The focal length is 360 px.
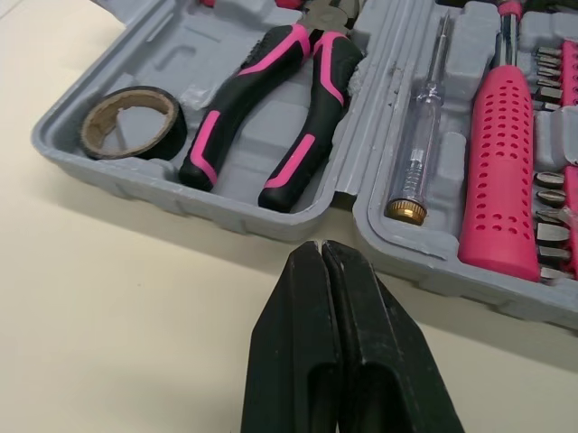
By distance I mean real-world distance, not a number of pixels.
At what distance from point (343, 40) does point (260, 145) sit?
6.3 cm

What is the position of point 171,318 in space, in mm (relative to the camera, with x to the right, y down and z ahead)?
(-41, 34, 121)

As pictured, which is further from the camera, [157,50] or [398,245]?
[157,50]

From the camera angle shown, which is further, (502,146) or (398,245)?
(502,146)

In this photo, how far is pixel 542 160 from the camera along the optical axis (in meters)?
0.135

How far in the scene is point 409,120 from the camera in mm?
139

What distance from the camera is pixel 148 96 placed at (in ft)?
0.500

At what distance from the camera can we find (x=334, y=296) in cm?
7.1

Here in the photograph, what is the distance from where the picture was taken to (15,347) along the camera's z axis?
0.120m

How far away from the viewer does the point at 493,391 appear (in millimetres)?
104

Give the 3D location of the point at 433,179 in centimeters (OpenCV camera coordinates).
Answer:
(5.3, -1.4, 13.2)

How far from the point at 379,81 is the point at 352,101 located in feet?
0.048

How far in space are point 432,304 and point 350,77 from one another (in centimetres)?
10.0

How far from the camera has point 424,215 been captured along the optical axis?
0.401 ft

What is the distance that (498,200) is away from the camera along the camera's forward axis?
119 mm

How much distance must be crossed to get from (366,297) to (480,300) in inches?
2.86

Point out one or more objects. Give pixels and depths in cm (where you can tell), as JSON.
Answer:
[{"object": "pink-and-black pliers", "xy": [329, 99], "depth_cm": 14.4}, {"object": "black tape roll", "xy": [132, 123], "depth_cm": 15.2}, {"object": "clear tester screwdriver", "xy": [421, 134]}, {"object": "pink-handled screwdriver", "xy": [501, 171], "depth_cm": 12.5}]

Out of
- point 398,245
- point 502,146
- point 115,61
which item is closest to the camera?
point 398,245
